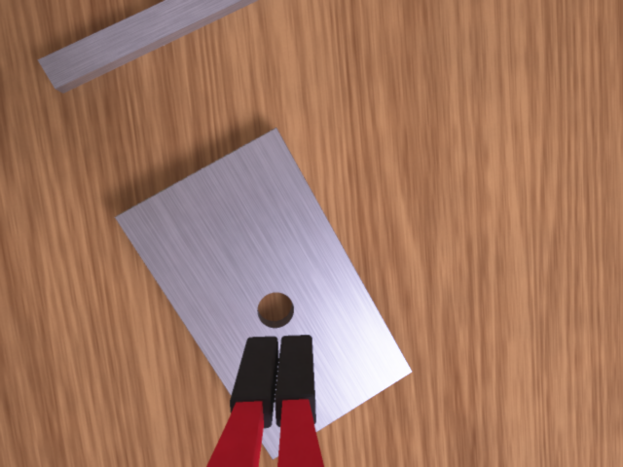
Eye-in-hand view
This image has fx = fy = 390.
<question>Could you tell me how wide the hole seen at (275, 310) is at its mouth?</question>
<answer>about 0.020 m</answer>
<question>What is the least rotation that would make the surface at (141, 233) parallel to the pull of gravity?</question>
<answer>about 90 degrees</answer>
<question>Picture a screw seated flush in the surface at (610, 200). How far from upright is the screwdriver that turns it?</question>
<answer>about 0 degrees</answer>
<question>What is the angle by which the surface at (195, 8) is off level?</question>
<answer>about 0 degrees</answer>
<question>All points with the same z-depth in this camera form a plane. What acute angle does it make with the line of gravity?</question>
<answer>about 80 degrees</answer>
